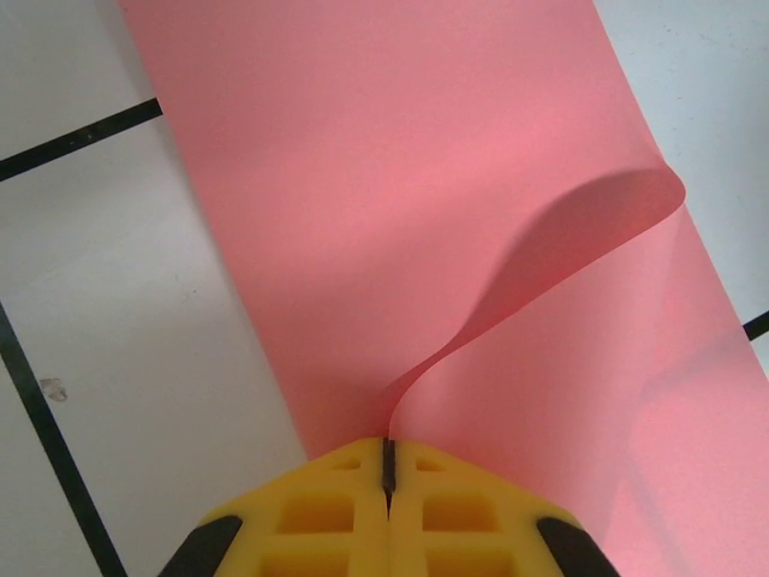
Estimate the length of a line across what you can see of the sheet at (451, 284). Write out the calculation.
Physical size: about 10.0 cm
Edge pixels: (270, 363), (683, 185)
Size in the image = sqrt((683 - 270)^2 + (363 - 185)^2) = 450 px
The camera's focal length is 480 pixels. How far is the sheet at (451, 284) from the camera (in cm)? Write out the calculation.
Depth = focal length * physical size / size in the image = 480 * 10.0 / 450 = 10.7 cm
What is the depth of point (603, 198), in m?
0.105
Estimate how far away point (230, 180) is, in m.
0.098
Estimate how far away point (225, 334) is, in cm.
9.5
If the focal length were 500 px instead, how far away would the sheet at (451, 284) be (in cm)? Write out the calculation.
Depth = focal length * physical size / size in the image = 500 * 10.0 / 450 = 11.1 cm
